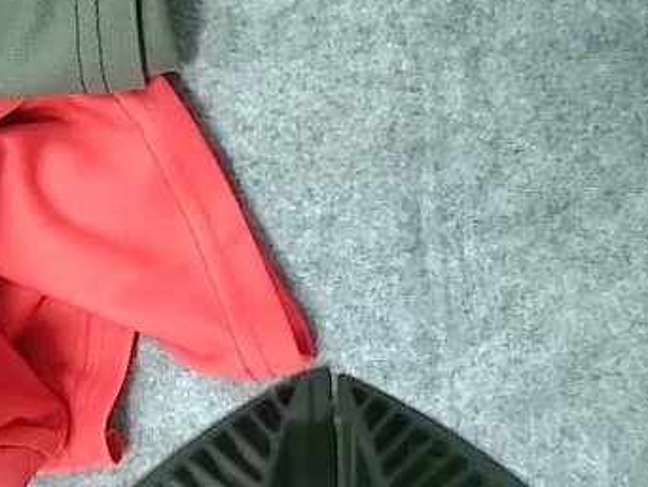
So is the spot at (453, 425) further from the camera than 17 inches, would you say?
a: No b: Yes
a: No

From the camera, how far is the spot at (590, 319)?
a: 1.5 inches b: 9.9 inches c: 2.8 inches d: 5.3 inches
b: 9.9 inches

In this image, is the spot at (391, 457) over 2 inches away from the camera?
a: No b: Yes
b: Yes

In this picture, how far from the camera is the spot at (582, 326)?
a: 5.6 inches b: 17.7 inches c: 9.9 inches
c: 9.9 inches

